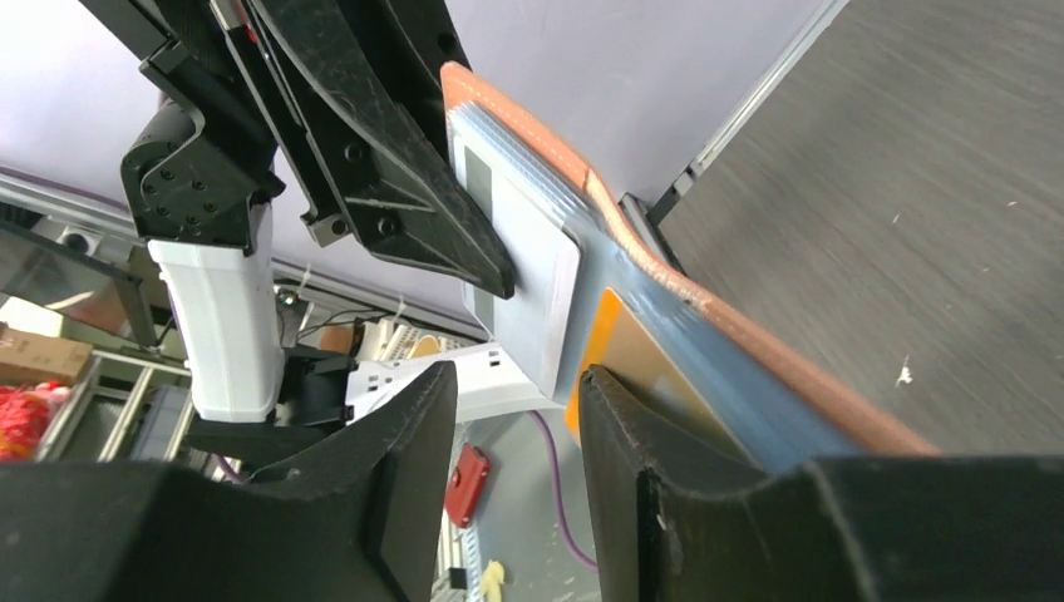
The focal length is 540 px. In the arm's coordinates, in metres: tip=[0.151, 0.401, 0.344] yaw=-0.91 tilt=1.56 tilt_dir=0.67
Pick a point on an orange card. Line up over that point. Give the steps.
Orange card: pixel (600, 341)
Going straight down, the gripper lands at: (1014, 553)
Gap right in the image ≈ 0.020 m, after correcting for the viewing angle (in raw pixels, the point is left of the landing spot)
Gap up in the image ≈ 0.003 m
Image right, in the arm's axes = (cos(yaw), sin(yaw)) = (cos(-0.91), sin(-0.91)) = (0.614, -0.790)
Image up, in the arm's axes = (-sin(yaw), cos(yaw)) = (0.790, 0.614)
Move = gap right × image right + gap up × image up = 0.020 × (0.614, -0.790) + 0.003 × (0.790, 0.614) = (0.015, -0.014) m
New position = tip + move = (0.151, 0.401) + (0.015, -0.014) = (0.166, 0.387) m
Length of the move = √(0.015² + (-0.014)²) = 0.021 m
Lined up already (within 0.02 m)? 0.021 ≥ 0.02, so no
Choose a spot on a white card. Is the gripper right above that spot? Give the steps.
White card: pixel (521, 245)
Going straight down, the gripper lands at: (1014, 553)
Gap right in the image ≈ 0.018 m, after correcting for the viewing angle (in raw pixels, the point is left of the landing spot)
Gap up in the image ≈ 0.029 m
Image right, in the arm's axes = (cos(yaw), sin(yaw)) = (cos(-0.91), sin(-0.91)) = (0.614, -0.790)
Image up, in the arm's axes = (-sin(yaw), cos(yaw)) = (0.790, 0.614)
Move = gap right × image right + gap up × image up = 0.018 × (0.614, -0.790) + 0.029 × (0.790, 0.614) = (0.034, 0.004) m
New position = tip + move = (0.151, 0.401) + (0.034, 0.004) = (0.185, 0.405) m
Length of the move = √(0.034² + 0.004²) = 0.034 m
Lined up (within 0.02 m)? 0.034 ≥ 0.02, so no
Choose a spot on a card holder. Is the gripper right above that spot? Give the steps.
Card holder: pixel (703, 320)
Going straight down, the gripper lands at: (1014, 553)
Gap right in the image ≈ 0.054 m, after correcting for the viewing angle (in raw pixels, the point is left of the landing spot)
Gap up in the image ≈ -0.012 m, after correcting for the viewing angle (in raw pixels, the point is above the landing spot)
Image right, in the arm's axes = (cos(yaw), sin(yaw)) = (cos(-0.91), sin(-0.91)) = (0.614, -0.790)
Image up, in the arm's axes = (-sin(yaw), cos(yaw)) = (0.790, 0.614)
Move = gap right × image right + gap up × image up = 0.054 × (0.614, -0.790) + (-0.012) × (0.790, 0.614) = (0.024, -0.050) m
New position = tip + move = (0.151, 0.401) + (0.024, -0.050) = (0.175, 0.351) m
Length of the move = √(0.024² + (-0.050)²) = 0.055 m
Lined up (within 0.02 m)? 0.055 ≥ 0.02, so no
